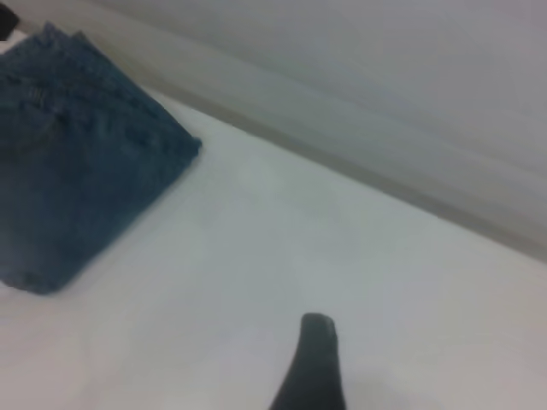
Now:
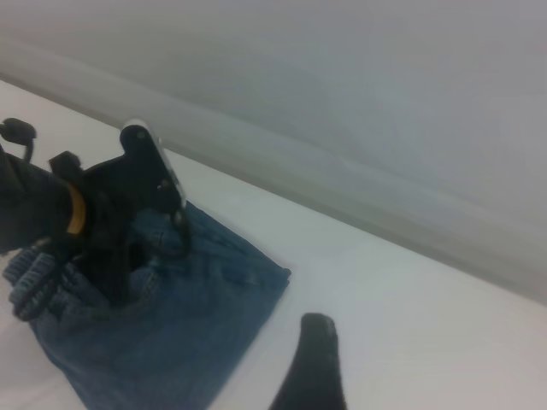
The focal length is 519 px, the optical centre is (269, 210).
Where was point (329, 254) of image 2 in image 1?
[328, 213]
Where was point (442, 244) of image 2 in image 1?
[451, 201]
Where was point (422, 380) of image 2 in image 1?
[422, 349]
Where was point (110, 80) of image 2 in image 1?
[89, 12]
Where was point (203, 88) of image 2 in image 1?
[191, 23]
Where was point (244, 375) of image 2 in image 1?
[233, 341]
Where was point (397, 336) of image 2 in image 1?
[397, 302]
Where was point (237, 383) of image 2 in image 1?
[226, 349]
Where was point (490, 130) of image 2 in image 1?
[515, 80]
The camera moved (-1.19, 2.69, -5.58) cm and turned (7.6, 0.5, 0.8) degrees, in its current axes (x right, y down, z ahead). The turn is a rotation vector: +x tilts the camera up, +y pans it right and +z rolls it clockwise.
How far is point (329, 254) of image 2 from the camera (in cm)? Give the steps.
Match in image 1: (328, 213)
Lens distortion: small
With the camera's turn undone = (328, 213) rotated by (-7.6, -0.5, -0.8) degrees = (324, 281)
Parallax in y = 281 - 254 = 27 px
Pixels from centre = 281 - 210 = 71 px
Depth = (focal length * move down - pixels from centre * move ahead) / parallax = (519 * 2.69 - 71 * (-5.58)) / 27 = (1396.11 - (-396.18)) / 27 = 1792.29 / 27 = 66.4 cm
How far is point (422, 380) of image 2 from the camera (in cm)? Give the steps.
Match in image 1: (422, 349)
Lens distortion: small
With the camera's turn undone = (422, 349) rotated by (-7.6, -0.5, -0.8) degrees = (426, 423)
Parallax in y = 423 - 380 = 43 px
Pixels from centre = 423 - 210 = 213 px
Depth = (focal length * move down - pixels from centre * move ahead) / parallax = (519 * 2.69 - 213 * (-5.58)) / 43 = (1396.11 - (-1188.54)) / 43 = 2584.65 / 43 = 60.1 cm
